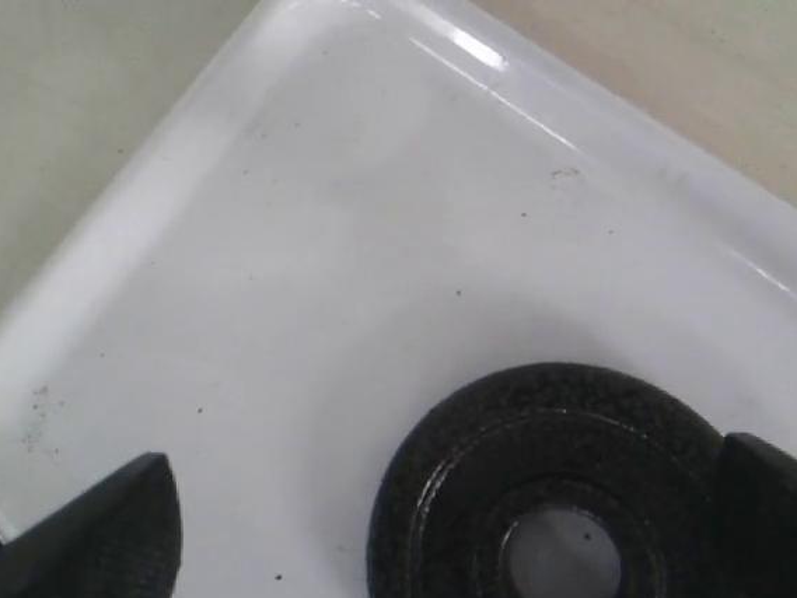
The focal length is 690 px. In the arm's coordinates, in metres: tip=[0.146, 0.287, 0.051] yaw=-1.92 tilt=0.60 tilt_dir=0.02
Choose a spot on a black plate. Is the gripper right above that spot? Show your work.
Black plate: pixel (457, 506)
Spot straight below the gripper: (486, 486)
Gap right in the picture: about -0.007 m
Gap up in the picture: about -0.005 m
Picture right, in the arm's axes = (cos(yaw), sin(yaw)) = (cos(-1.92), sin(-1.92)) = (-0.342, -0.940)
Picture up, in the arm's axes = (-sin(yaw), cos(yaw)) = (0.940, -0.342)
Move = gap right * picture right + gap up * picture up = -0.007 * (-0.342, -0.940) + (-0.005) * (0.940, -0.342) = (-0.002, 0.008) m
Target = tip + move = (0.146, 0.287) + (-0.002, 0.008) = (0.144, 0.295) m
Distance to move = sqrt((-0.002)^2 + 0.008^2) = 0.008 m
Lined up (within 0.02 m)? 0.008 < 0.02, so yes
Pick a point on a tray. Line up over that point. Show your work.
Tray: pixel (275, 212)
Spot straight below the gripper: (486, 486)
Gap right in the picture: about -0.065 m
Gap up in the picture: about 0.075 m
Picture right, in the arm's axes = (cos(yaw), sin(yaw)) = (cos(-1.92), sin(-1.92)) = (-0.342, -0.940)
Picture up, in the arm's axes = (-sin(yaw), cos(yaw)) = (0.940, -0.342)
Move = gap right * picture right + gap up * picture up = -0.065 * (-0.342, -0.940) + 0.075 * (0.940, -0.342) = (0.093, 0.035) m
Target = tip + move = (0.146, 0.287) + (0.093, 0.035) = (0.239, 0.322) m
Distance to move = sqrt(0.093^2 + 0.035^2) = 0.099 m
Lined up to begin with (within 0.02 m)? 0.099 >= 0.02, so no
